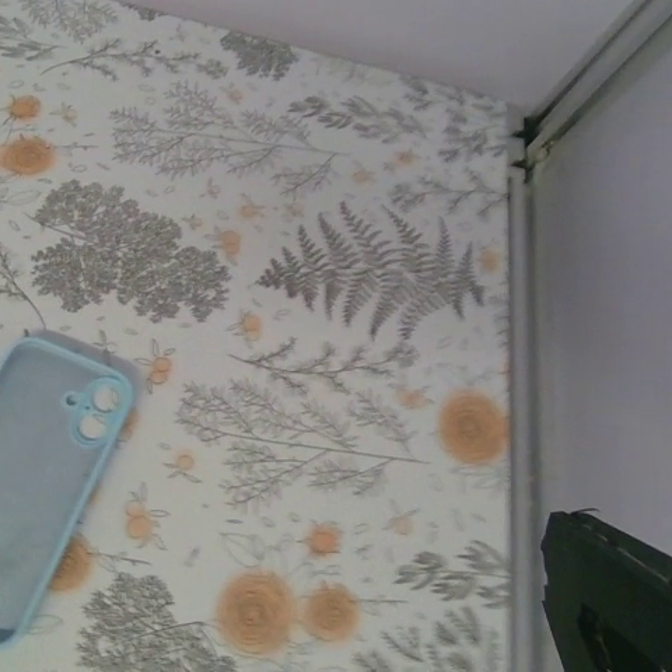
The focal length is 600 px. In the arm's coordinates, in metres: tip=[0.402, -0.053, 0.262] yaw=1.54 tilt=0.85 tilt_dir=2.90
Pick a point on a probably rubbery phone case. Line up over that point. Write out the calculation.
Probably rubbery phone case: at (31, 451)
Going straight down, the gripper lands at: (165, 576)
Offset right in the picture ~ -0.075 m
Offset up in the picture ~ 0.063 m
Picture right, in the arm's axes = (cos(yaw), sin(yaw)) = (cos(1.54), sin(1.54)) = (0.031, 1.000)
Picture up, in the arm's axes = (-sin(yaw), cos(yaw)) = (-1.000, 0.031)
Move = offset right * picture right + offset up * picture up = -0.075 * (0.031, 1.000) + 0.063 * (-1.000, 0.031) = (-0.065, -0.073) m
New position = tip + move = (0.402, -0.053) + (-0.065, -0.073) = (0.337, -0.126) m
Distance to move = sqrt((-0.065)**2 + (-0.073)**2) = 0.098 m
Lined up before the move (within 0.02 m)? 0.098 >= 0.02, so no
